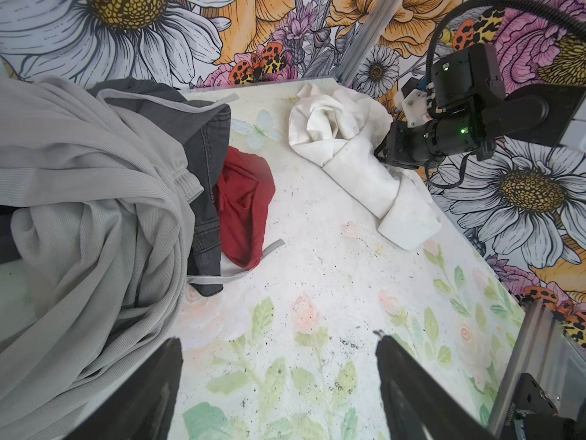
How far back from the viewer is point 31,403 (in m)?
0.164

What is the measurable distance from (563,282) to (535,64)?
1.366 ft

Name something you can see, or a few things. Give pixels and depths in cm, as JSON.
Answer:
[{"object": "grey garment", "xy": [90, 191], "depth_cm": 17.0}]

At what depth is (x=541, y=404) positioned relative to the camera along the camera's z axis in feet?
1.443

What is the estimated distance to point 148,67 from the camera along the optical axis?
40.4 cm

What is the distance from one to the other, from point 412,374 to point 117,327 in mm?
247

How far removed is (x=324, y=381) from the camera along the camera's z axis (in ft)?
1.076

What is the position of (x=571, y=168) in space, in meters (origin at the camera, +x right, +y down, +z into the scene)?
(0.521, -0.091, 0.486)

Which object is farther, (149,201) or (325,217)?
(325,217)

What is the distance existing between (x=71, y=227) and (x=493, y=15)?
29.48 inches

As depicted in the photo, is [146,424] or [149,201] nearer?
[146,424]

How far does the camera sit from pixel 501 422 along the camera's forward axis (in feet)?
1.350

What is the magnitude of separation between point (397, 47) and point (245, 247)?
2.073ft

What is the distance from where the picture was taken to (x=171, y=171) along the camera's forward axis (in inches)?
10.80

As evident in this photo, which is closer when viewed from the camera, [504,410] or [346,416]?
[346,416]

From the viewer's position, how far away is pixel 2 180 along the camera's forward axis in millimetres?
159

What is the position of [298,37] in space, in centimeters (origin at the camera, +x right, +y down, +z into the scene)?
(1.1, -38.6, 54.9)

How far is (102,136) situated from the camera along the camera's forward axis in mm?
173
